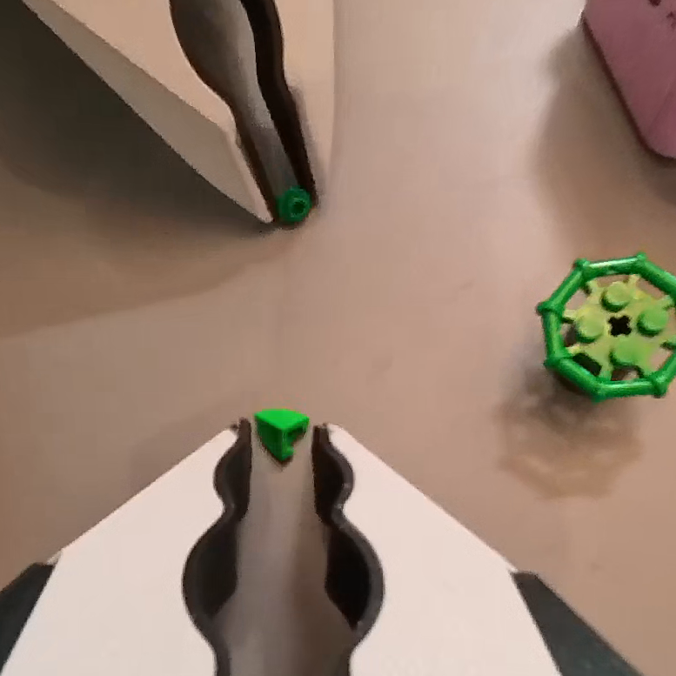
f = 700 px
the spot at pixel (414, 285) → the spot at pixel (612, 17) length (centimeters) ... 6.8
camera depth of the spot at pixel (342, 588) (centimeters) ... 10.4
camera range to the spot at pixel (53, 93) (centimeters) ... 19.4
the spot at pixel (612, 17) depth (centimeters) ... 17.4
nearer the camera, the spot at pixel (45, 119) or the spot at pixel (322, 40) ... spot at pixel (322, 40)
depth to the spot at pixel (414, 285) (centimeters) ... 16.7
